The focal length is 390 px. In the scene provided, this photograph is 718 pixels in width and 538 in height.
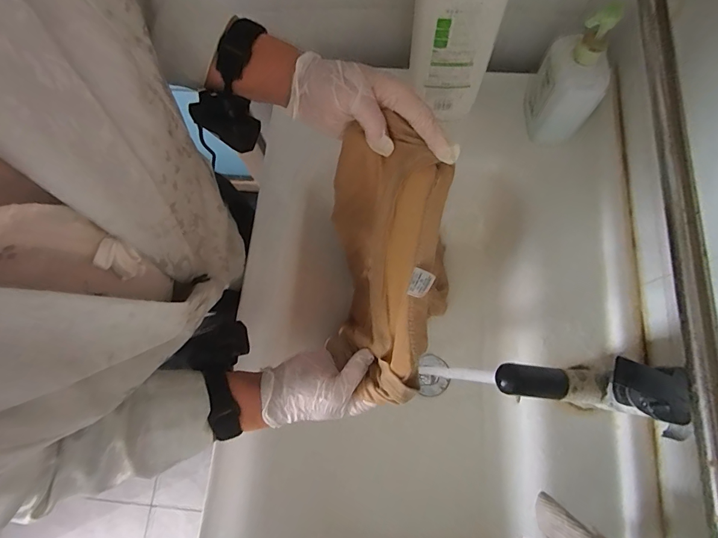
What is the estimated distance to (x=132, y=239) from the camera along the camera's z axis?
0.245 m

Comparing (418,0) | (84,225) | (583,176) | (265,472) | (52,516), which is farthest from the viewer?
(52,516)

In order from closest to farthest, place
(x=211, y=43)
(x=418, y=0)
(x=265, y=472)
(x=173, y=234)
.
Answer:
(x=173, y=234), (x=211, y=43), (x=418, y=0), (x=265, y=472)

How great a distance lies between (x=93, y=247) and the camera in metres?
0.234

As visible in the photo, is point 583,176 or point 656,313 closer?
point 656,313

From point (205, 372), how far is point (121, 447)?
0.088 metres

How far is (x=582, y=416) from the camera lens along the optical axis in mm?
445

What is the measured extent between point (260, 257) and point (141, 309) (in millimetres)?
289

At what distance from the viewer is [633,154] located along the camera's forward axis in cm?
50.2

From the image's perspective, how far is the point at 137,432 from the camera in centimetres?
31.9

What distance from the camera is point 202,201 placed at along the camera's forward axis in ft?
1.094

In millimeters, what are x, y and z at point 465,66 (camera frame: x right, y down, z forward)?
(129, -245, 468)

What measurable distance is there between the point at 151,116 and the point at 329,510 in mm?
539

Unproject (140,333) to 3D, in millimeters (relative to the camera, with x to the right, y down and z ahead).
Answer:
(-146, 43, 258)

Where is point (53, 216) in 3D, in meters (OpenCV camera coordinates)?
(-0.164, -0.028, 0.208)

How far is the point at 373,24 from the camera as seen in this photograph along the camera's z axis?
1.831 ft

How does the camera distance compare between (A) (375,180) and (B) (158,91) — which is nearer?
(B) (158,91)

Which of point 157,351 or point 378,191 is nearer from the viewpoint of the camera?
point 157,351

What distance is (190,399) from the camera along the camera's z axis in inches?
13.41

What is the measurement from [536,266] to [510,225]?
7.3cm

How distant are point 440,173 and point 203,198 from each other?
20.4 cm

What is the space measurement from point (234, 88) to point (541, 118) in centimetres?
38.8

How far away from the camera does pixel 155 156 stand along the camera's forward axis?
0.828 ft
